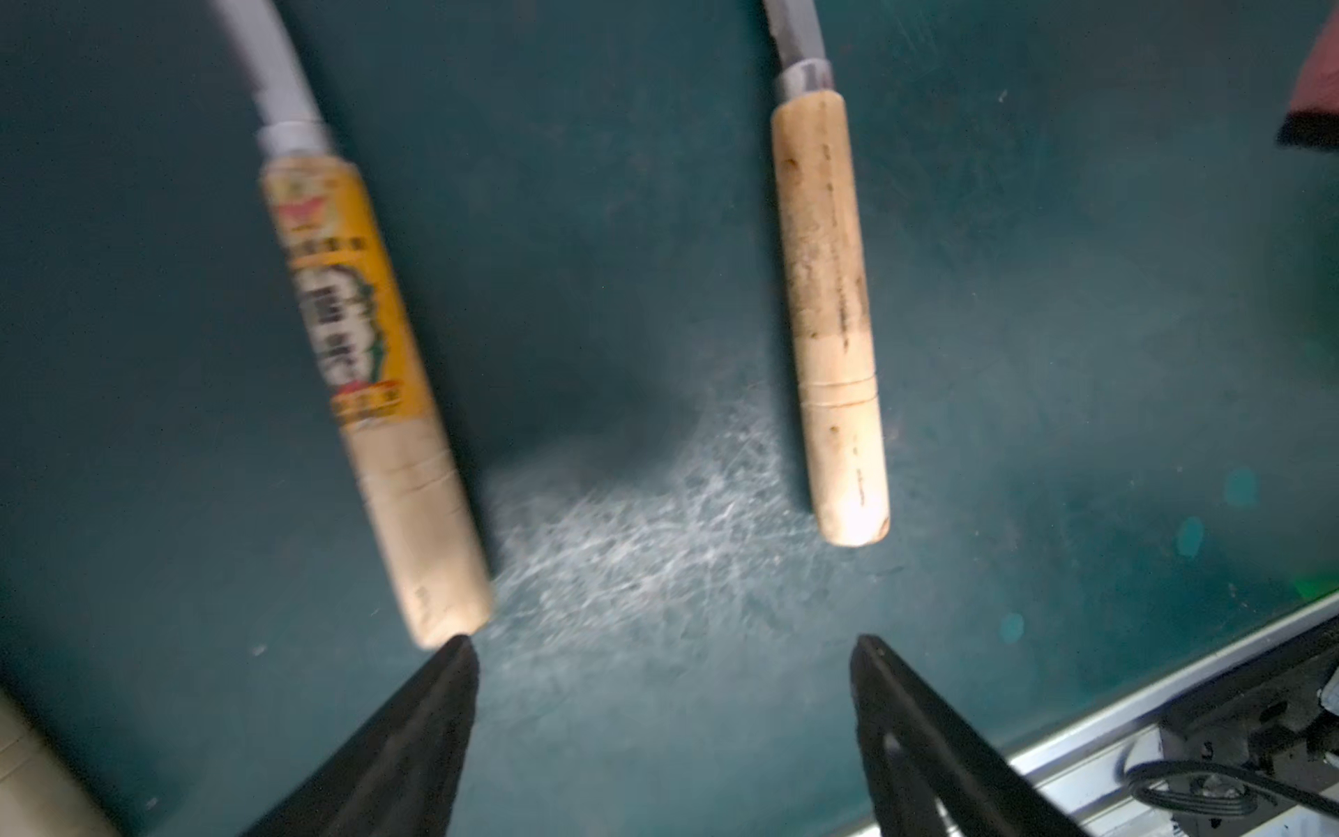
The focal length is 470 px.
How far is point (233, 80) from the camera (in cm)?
12.5
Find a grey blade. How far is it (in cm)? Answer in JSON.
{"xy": [797, 42], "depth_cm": 13.7}
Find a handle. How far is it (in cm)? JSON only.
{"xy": [811, 141], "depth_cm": 13.2}
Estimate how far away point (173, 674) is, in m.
0.144
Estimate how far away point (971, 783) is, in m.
0.065
